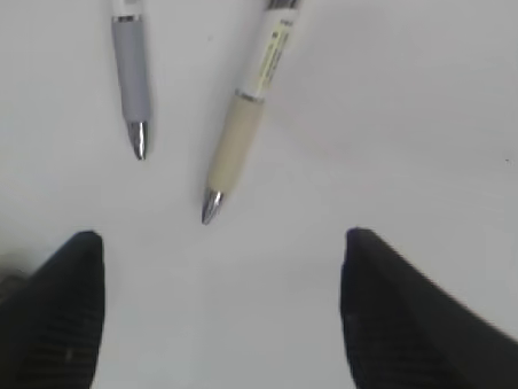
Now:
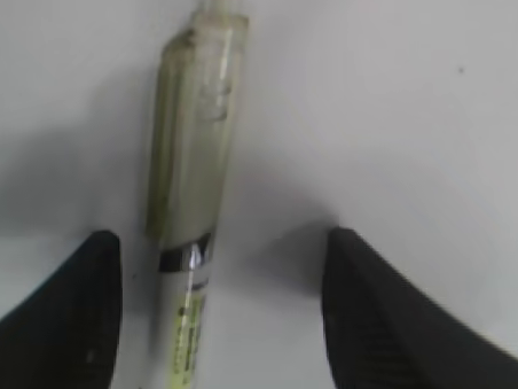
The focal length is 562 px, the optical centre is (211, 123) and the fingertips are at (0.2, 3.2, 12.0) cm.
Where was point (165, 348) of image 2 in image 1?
[258, 57]
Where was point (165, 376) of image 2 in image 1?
[254, 76]
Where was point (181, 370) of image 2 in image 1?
[264, 74]
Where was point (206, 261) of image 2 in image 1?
[294, 8]
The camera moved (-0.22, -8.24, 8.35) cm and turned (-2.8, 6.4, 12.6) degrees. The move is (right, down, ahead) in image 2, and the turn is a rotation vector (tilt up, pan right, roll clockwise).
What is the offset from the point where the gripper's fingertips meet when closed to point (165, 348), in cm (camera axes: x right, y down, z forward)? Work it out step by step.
Same point in image 1: (258, 57)
Lens distortion: small
With the camera's turn undone = (258, 57) rotated by (2.8, -6.4, -12.6) degrees = (177, 27)
Disparity in y = 27 - 348 = -321 px
Pixels from centre = 27 - 123 = -96 px
Depth = (focal length * move down - pixels from centre * move ahead) / disparity = (562 * (-8.24) - (-96) * 8.35) / (-321) = (-4630.88 - (-801.6)) / (-321) = -3829.28 / (-321) = 11.9 cm
Right of the camera = (x - centre x) * depth / focal length = (165 - 211) * 11.9 / 562 = -1.0 cm
Down from the camera = (y - centre y) * depth / focal length = (348 - 123) * 11.9 / 562 = 4.8 cm
From the fingertips = (right, down, depth) - fingertips = (-1.0, 4.8, 11.9) - (0.2, 3.2, 12.0) = (-1.2, 1.6, -0.1) cm
Between the fingers? maybe
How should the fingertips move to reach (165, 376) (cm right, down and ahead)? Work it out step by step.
Same point in image 1: (254, 76)
Lens distortion: small
With the camera's turn undone = (254, 76) rotated by (2.8, -6.4, -12.6) degrees = (177, 47)
Disparity in y = 47 - 376 = -329 px
Pixels from centre = 47 - 123 = -76 px
Depth = (focal length * move down - pixels from centre * move ahead) / disparity = (562 * (-8.24) - (-76) * 8.35) / (-329) = (-4630.88 - (-634.6)) / (-329) = -3996.28 / (-329) = 12.1 cm
Right of the camera = (x - centre x) * depth / focal length = (165 - 211) * 12.1 / 562 = -1.0 cm
Down from the camera = (y - centre y) * depth / focal length = (376 - 123) * 12.1 / 562 = 5.4 cm
From the fingertips = (right, down, depth) - fingertips = (-1.0, 5.4, 12.1) - (0.2, 3.2, 12.0) = (-1.2, 2.2, 0.1) cm
Between the fingers? no
